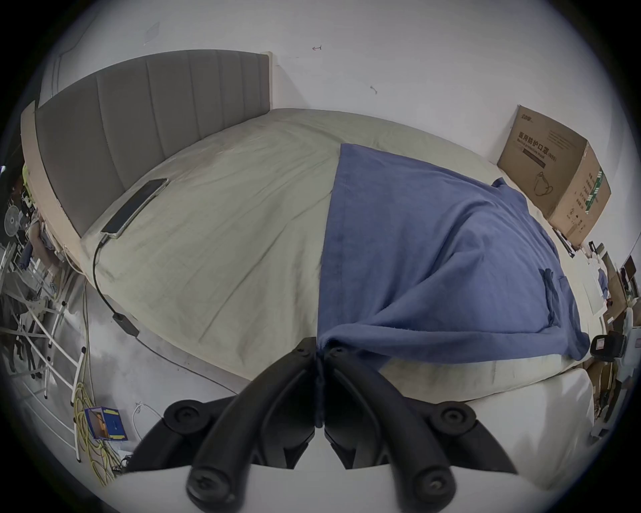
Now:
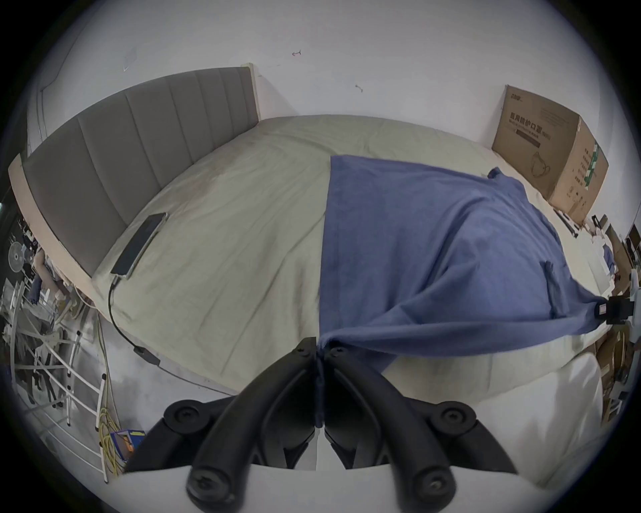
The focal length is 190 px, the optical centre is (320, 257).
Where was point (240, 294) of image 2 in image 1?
[235, 255]
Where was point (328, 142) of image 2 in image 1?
[338, 133]
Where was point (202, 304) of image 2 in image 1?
[192, 263]
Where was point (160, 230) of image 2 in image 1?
[159, 193]
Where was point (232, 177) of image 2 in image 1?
[240, 153]
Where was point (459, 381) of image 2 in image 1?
[465, 370]
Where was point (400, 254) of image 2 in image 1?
[407, 235]
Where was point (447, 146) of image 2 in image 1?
[454, 154]
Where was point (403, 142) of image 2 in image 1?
[411, 143]
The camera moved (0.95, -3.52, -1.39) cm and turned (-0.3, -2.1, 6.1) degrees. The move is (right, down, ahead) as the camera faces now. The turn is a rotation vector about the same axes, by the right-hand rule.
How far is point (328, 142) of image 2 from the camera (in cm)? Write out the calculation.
Match in image 1: (338, 133)
Lens distortion: too large to triangulate
Depth ≈ 50.3 cm
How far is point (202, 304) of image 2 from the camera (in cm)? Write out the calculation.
Match in image 1: (192, 263)
Lens distortion: too large to triangulate
Depth ≈ 18.9 cm
